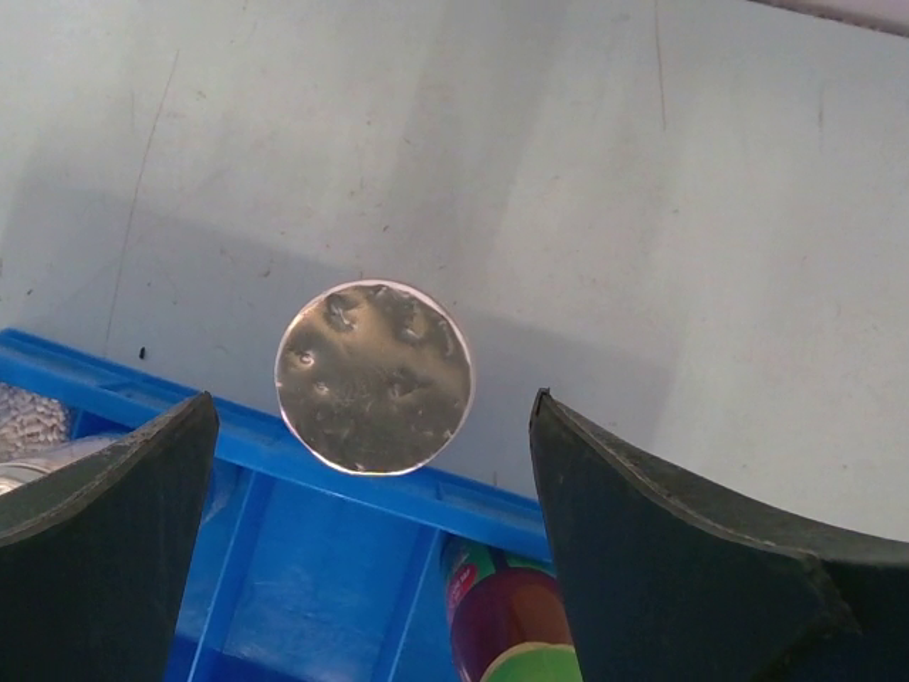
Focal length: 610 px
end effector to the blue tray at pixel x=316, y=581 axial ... 22 millimeters.
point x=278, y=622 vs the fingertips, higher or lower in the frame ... Lower.
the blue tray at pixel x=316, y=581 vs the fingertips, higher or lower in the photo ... Lower.
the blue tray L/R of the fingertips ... Left.
